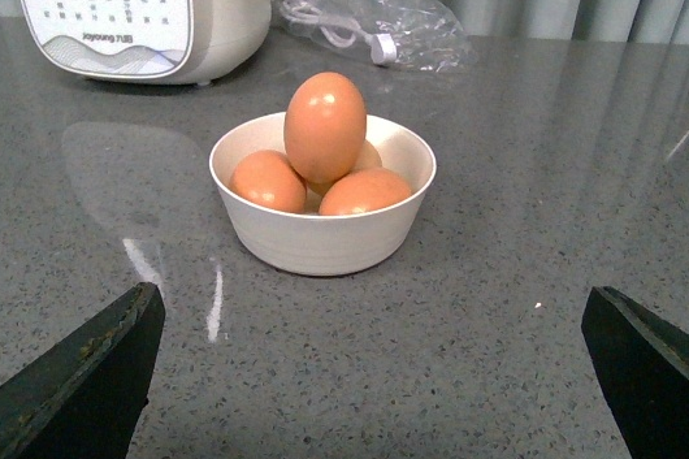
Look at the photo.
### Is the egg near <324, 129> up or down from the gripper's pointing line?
down

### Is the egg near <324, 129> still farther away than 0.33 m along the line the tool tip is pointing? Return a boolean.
false

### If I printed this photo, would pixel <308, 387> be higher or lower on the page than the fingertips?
lower

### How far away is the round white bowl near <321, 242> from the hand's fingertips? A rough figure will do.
approximately 14 cm

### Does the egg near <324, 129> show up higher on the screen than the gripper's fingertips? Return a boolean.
true

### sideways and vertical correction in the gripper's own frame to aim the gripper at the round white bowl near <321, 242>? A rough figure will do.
1 cm left and 7 cm down

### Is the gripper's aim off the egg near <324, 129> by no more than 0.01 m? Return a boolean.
false

